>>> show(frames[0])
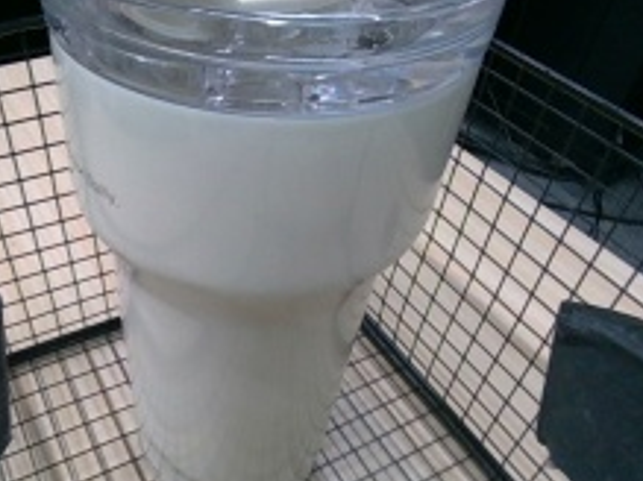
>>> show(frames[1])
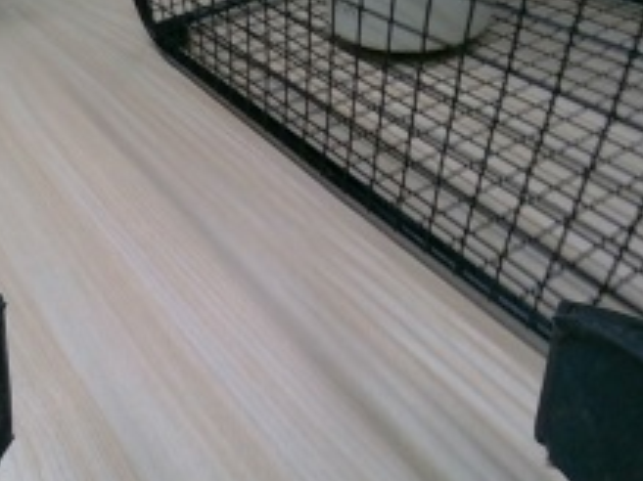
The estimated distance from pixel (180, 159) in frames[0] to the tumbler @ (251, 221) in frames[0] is 0.7 inches.
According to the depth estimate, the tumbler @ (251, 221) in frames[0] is 5.1 inches from the camera.
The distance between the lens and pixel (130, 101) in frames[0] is 4.6 inches.
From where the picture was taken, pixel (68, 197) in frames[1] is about 9.3 inches away.
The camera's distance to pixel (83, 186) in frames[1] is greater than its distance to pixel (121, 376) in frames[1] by 2.7 inches.
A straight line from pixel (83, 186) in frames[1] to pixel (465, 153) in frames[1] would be 5.8 inches long.
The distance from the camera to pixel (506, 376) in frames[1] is 7.0 inches.
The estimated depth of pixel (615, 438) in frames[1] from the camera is 3.4 inches.
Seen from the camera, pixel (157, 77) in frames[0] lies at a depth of 4.5 inches.
